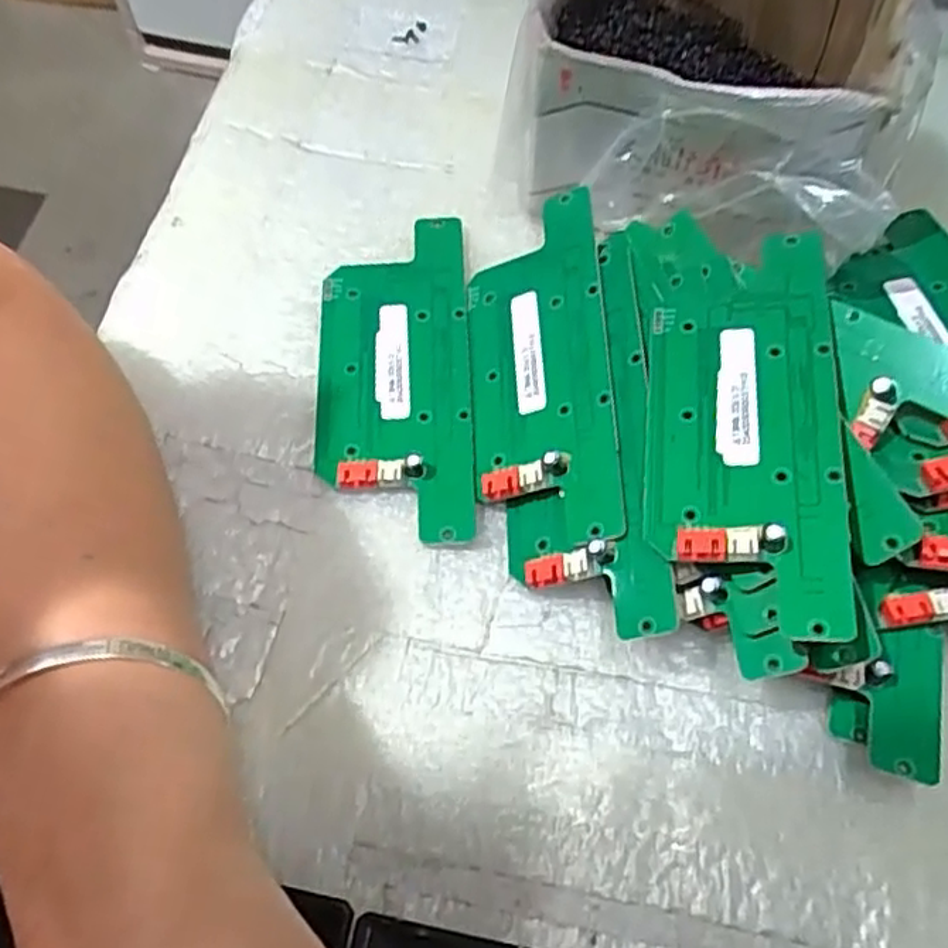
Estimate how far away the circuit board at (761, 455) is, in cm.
25.8
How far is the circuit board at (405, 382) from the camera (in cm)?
30.5
